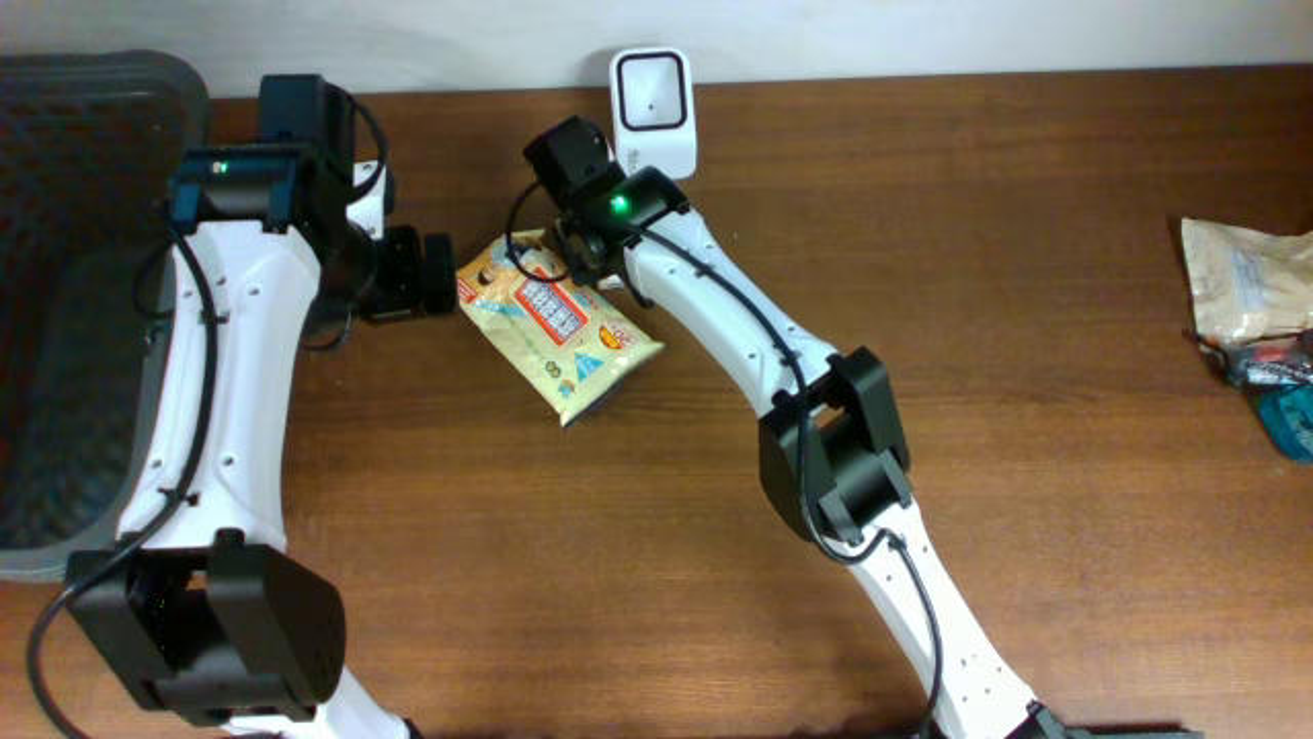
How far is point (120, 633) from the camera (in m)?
0.435
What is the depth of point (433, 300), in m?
0.712
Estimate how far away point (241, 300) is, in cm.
48.5
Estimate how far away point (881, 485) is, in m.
0.652
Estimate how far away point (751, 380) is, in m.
0.632
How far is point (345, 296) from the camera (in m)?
0.655
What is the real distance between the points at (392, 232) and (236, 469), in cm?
29.5
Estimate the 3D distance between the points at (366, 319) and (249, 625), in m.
0.306
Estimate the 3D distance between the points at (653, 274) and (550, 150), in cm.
15.1
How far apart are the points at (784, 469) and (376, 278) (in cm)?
31.9
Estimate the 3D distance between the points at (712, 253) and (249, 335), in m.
0.324
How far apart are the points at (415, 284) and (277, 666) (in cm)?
31.6
